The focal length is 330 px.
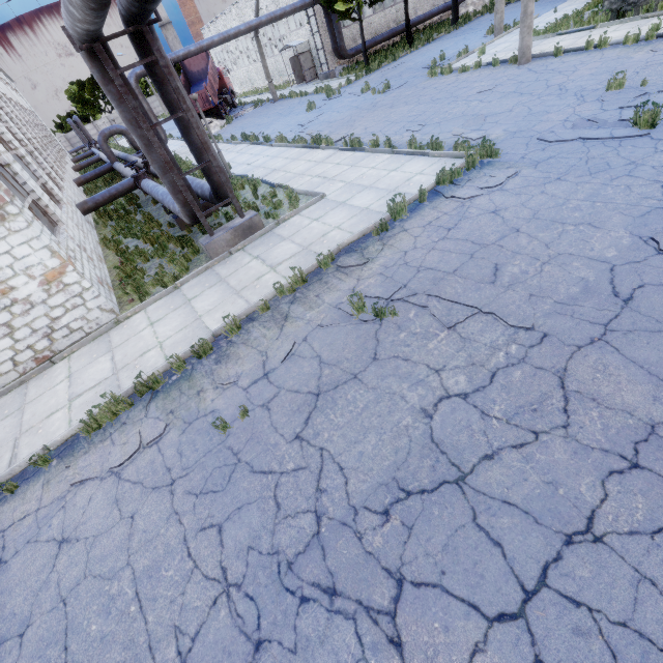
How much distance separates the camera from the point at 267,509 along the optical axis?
3.89 m

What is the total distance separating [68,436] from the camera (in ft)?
19.2

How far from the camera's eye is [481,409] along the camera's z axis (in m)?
3.94

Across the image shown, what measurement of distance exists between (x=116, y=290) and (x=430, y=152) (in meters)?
10.2

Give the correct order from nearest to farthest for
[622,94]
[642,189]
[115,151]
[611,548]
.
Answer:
[611,548] → [642,189] → [622,94] → [115,151]

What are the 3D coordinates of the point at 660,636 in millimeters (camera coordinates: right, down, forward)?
(2343, 2173, 2361)

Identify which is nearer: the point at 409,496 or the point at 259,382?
the point at 409,496

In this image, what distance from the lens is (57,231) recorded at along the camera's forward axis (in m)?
9.63

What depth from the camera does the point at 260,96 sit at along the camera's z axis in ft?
122

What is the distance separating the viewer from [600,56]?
11461 mm

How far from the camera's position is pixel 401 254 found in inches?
265

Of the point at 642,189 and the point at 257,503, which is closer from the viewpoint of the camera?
the point at 257,503

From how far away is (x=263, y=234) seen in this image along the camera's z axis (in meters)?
9.58

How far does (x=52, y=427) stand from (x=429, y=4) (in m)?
46.3

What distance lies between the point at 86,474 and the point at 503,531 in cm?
573

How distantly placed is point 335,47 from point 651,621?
3769cm

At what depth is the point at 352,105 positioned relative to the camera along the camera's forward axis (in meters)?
18.5

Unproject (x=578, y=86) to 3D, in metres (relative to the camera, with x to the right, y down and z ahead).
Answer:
(7.56, -7.49, 10.14)

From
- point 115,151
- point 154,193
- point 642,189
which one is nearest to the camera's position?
point 642,189

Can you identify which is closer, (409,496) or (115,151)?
(409,496)

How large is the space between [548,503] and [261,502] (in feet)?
9.92

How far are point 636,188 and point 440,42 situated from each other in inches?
1040

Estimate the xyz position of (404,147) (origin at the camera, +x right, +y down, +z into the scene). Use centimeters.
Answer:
(244, -615, 1109)
